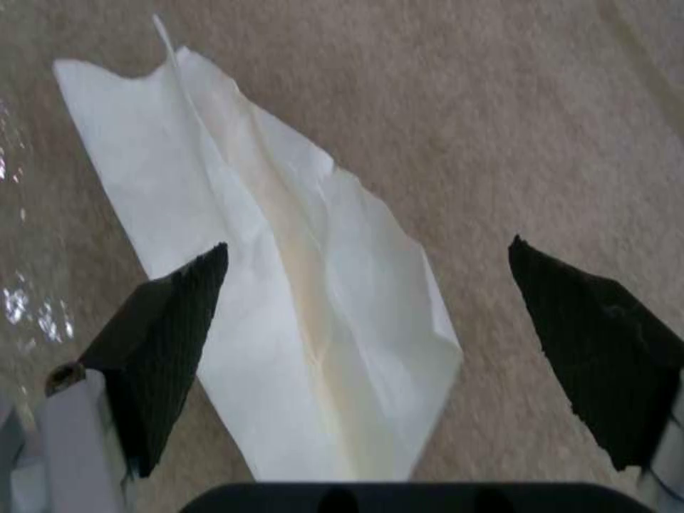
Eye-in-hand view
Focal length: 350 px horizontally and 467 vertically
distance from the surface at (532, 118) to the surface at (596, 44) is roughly 160 mm
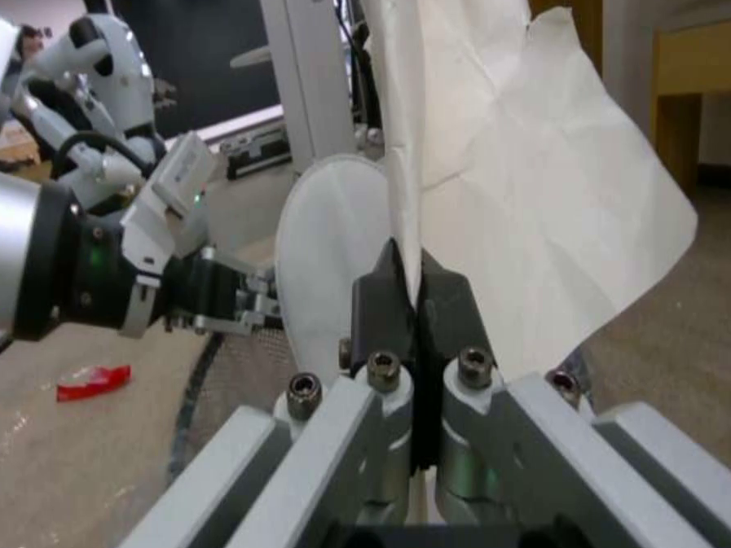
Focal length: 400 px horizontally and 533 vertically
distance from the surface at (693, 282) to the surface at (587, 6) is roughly 675 mm
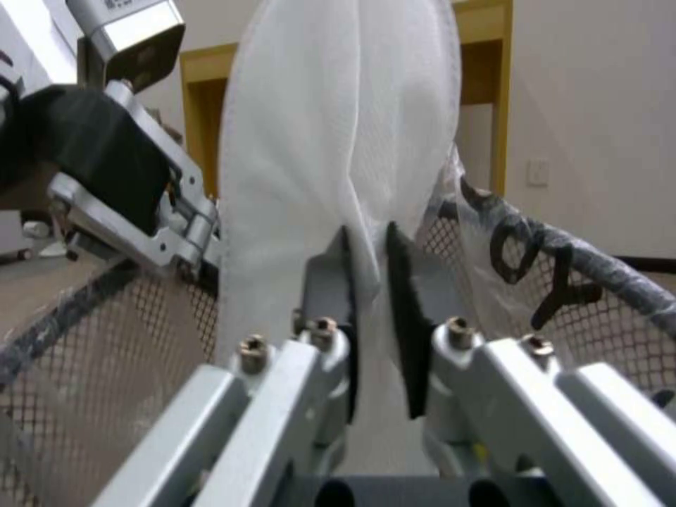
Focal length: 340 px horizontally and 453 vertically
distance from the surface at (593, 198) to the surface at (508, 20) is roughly 762 mm
